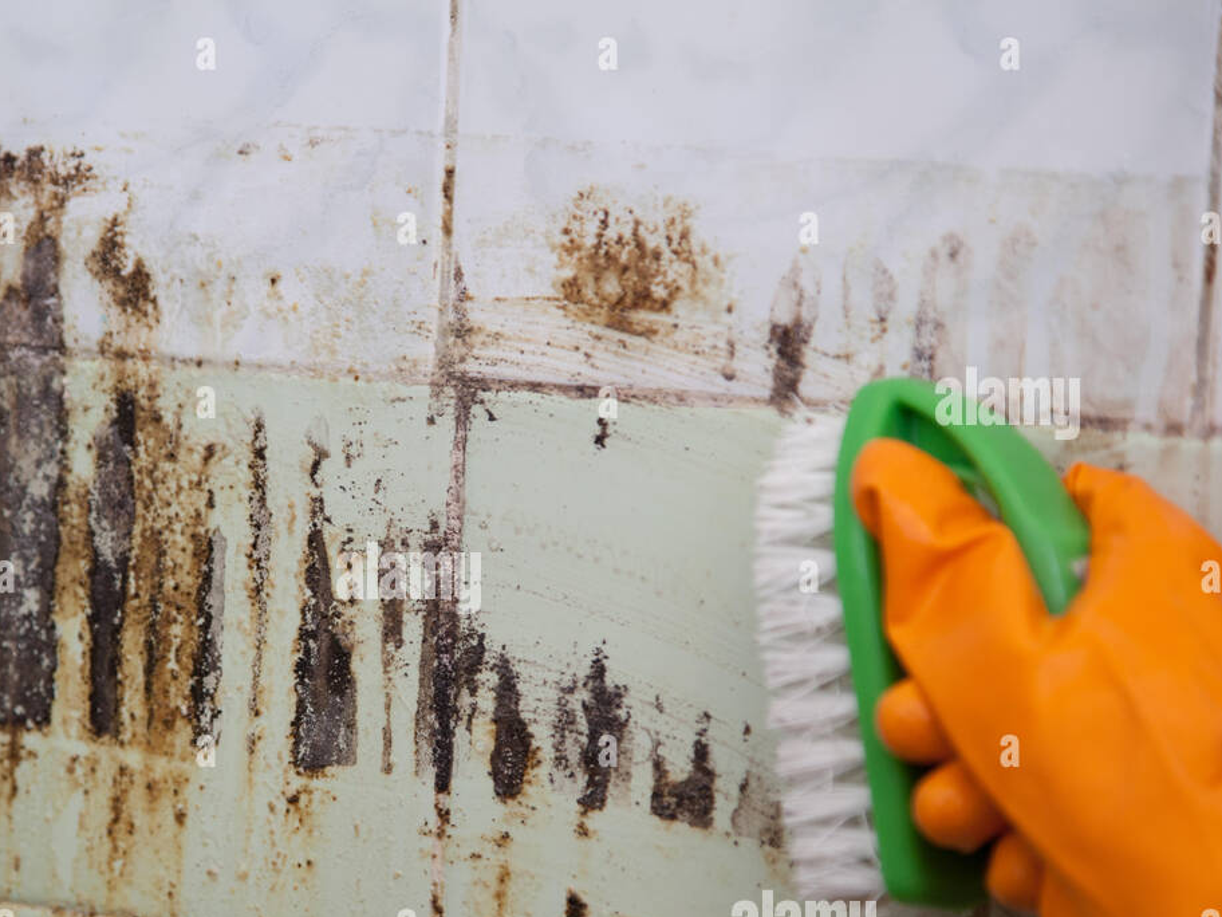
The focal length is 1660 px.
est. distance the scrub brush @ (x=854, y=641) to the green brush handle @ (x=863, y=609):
10 mm
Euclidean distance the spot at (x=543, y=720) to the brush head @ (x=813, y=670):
83 mm
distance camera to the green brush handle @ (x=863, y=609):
435 mm
